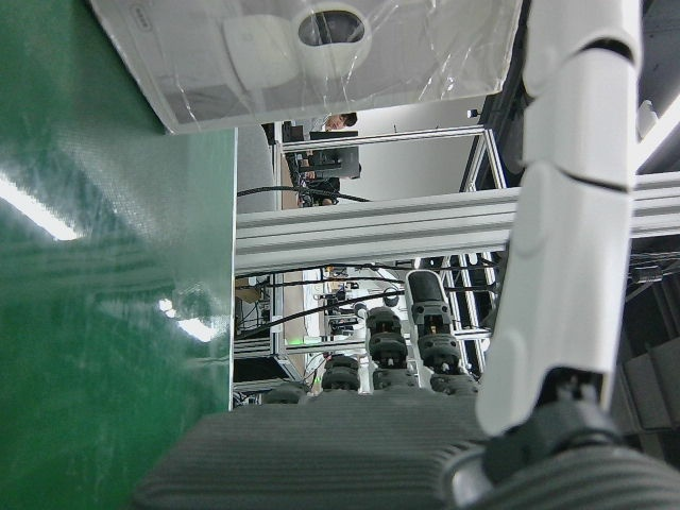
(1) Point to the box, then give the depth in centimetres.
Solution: [308, 53], 22.6 cm
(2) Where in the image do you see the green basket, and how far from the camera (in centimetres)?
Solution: I don't see a green basket.
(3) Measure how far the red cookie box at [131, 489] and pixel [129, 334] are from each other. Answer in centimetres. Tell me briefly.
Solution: I can't find the red cookie box in this picture.
